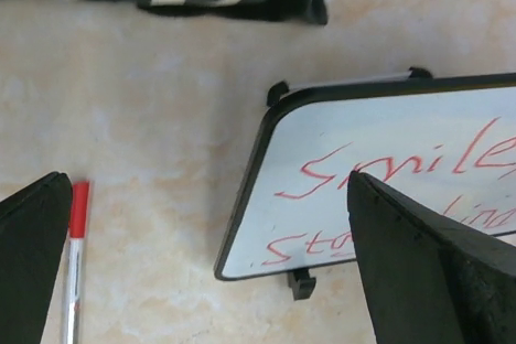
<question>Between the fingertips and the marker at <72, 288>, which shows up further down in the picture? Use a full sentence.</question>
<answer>The marker at <72, 288> is further down in the picture.</answer>
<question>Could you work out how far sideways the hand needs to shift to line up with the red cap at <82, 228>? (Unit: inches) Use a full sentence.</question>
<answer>The off-center distance of the red cap at <82, 228> from the gripper centerline is 3.6 inches left.</answer>
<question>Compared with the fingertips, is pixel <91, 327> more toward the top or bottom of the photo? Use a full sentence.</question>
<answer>Pixel <91, 327> is nearer the bottom of the photo than the fingertips.</answer>
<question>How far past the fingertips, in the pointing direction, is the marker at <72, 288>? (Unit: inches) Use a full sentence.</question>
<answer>For the fingertips to be even with the marker at <72, 288>, the arm must advance 1.9 inches.</answer>
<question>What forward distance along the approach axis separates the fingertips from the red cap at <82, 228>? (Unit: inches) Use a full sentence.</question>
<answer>The forward distance from the fingertips along the gripper's axis to the red cap at <82, 228> is 3.3 inches.</answer>
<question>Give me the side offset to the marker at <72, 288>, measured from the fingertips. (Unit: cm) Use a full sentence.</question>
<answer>Measured left/right from the fingertips, the marker at <72, 288> sits 9.8 centimeters left.</answer>
